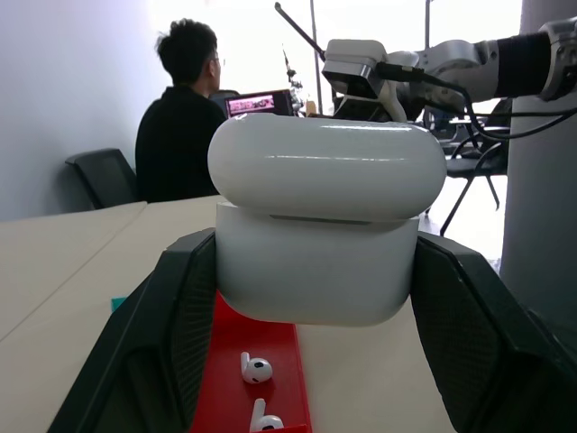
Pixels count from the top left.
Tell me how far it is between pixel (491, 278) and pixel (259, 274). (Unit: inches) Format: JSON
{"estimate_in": 2.0}
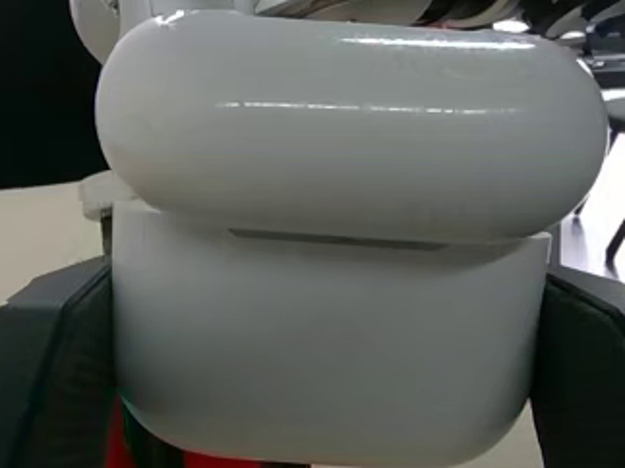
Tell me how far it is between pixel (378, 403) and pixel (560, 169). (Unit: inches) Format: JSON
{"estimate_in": 1.3}
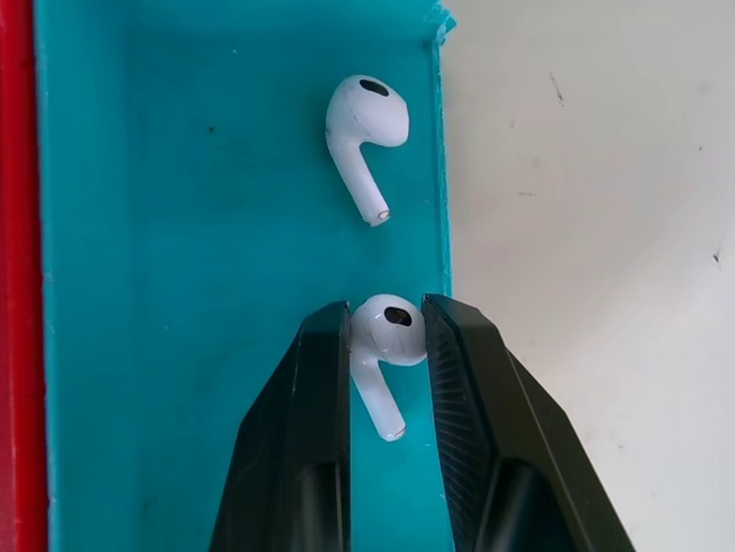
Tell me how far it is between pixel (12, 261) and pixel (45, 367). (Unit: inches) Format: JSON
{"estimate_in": 0.8}
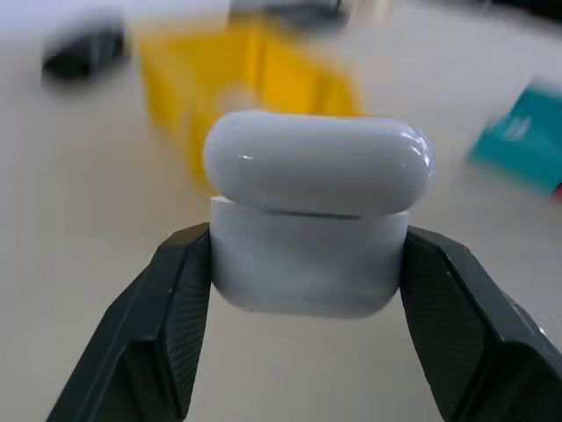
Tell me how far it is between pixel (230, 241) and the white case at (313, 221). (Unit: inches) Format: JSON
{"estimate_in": 0.8}
